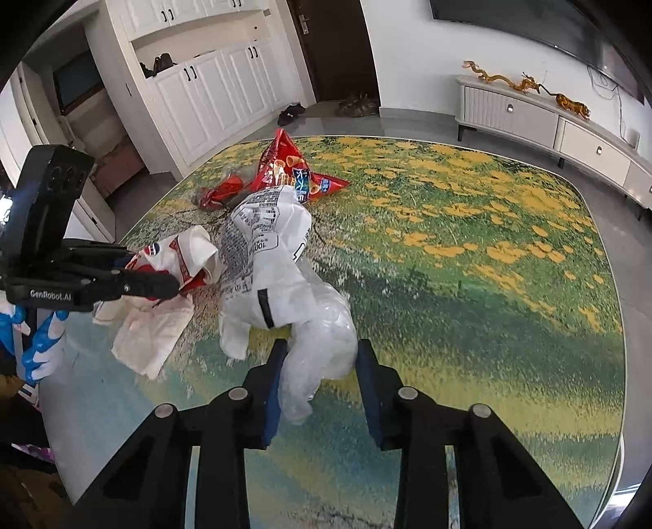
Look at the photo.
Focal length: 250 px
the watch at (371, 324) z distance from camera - Not in the image
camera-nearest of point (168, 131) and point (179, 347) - Point (179, 347)
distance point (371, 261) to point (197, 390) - 14 centimetres
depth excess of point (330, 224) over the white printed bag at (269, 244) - 6 centimetres
